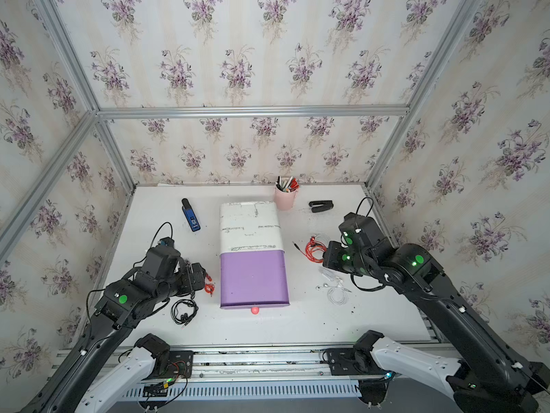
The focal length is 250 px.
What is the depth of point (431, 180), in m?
0.90
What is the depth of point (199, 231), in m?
1.06
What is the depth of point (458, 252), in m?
0.79
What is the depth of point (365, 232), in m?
0.48
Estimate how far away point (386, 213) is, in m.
1.17
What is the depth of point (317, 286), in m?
0.90
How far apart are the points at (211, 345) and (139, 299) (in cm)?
43.7
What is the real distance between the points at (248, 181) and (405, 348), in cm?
89.0
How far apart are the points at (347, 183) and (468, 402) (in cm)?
98.1
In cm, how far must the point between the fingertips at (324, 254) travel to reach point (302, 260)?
6.2
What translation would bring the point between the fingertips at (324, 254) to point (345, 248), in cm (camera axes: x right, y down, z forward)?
1.4, -3.4, -10.8
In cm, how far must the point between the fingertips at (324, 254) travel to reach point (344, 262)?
13.0
